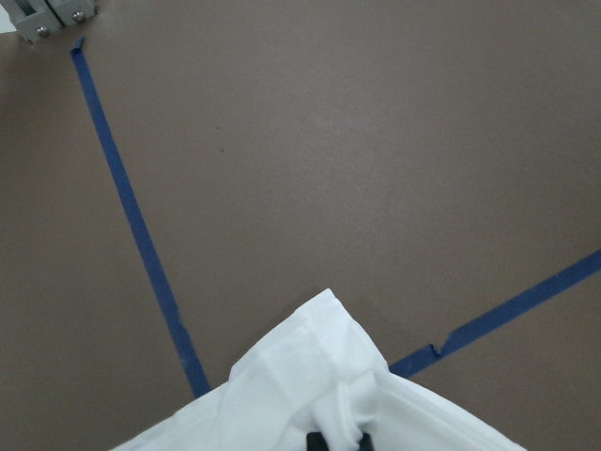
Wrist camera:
Report the depth value at the spot at column 4, row 143.
Answer:
Looks like 0.340 m.
In three-dimensional space, how far apart are the spot at column 39, row 362 and the spot at column 70, row 84?
Answer:
I'd say 0.224 m.
Find the distance between the spot at column 49, row 365 and the camera.
Answer:
0.261 m from the camera.
Range to the spot at column 379, row 115?
Answer:
0.313 m.
the camera and the spot at column 497, row 22 more than 0.8 m apart? (yes/no)
Answer:
no
